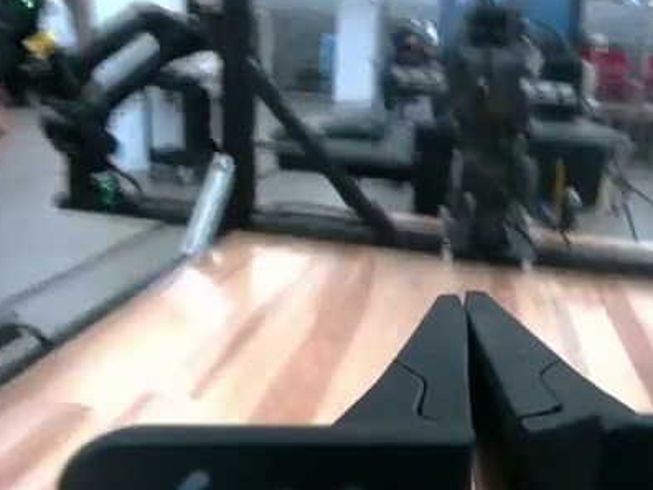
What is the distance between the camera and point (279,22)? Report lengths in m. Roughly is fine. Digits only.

3.13

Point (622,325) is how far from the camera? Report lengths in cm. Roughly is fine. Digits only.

54

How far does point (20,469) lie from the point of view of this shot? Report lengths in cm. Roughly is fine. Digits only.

36

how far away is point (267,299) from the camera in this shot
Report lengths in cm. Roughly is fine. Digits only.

59

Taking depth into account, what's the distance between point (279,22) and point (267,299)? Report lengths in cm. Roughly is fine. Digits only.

288

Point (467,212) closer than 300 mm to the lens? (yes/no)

no

